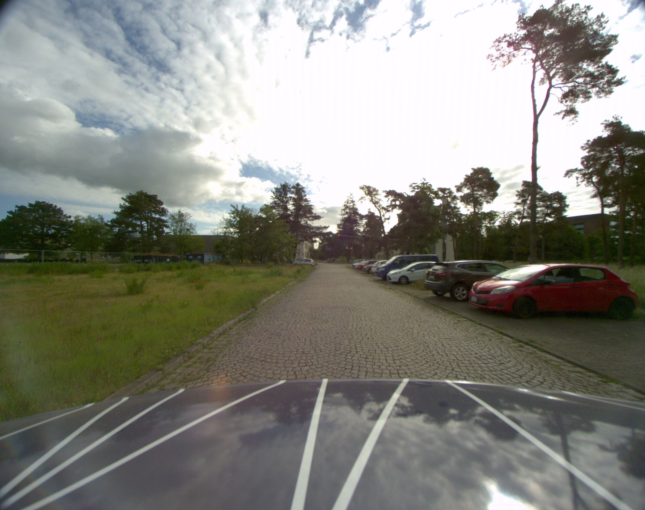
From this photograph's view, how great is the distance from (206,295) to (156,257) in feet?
98.4

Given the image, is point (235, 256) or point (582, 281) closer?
point (582, 281)

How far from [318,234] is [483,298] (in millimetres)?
51196

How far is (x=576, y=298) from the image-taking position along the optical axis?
20.3 ft

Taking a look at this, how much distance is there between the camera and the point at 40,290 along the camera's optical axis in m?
11.2

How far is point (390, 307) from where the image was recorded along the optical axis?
822 cm

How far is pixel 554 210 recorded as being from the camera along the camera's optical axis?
5311 cm

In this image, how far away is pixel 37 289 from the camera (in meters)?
11.5

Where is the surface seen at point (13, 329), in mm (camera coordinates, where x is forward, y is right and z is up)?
(5333, -6812, -1653)

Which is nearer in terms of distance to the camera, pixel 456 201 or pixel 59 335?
pixel 59 335

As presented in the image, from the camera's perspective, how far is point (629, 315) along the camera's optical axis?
6085mm

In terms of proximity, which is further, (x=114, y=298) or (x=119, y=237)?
(x=119, y=237)

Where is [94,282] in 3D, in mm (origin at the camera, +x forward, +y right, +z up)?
(14064, -13259, -1598)

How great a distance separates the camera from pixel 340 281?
1673cm

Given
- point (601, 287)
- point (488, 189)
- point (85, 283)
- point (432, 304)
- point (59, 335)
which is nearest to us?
point (59, 335)

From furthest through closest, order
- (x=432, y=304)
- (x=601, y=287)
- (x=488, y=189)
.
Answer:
(x=488, y=189) → (x=432, y=304) → (x=601, y=287)

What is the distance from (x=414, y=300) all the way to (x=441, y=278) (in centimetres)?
169

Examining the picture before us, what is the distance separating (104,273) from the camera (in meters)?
15.6

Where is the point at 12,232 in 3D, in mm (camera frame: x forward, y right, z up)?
(60088, -76472, 5528)

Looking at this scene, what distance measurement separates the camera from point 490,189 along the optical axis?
38.2 m

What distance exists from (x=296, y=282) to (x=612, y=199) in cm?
5070

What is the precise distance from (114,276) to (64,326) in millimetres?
15012

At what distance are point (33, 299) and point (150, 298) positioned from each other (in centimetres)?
413
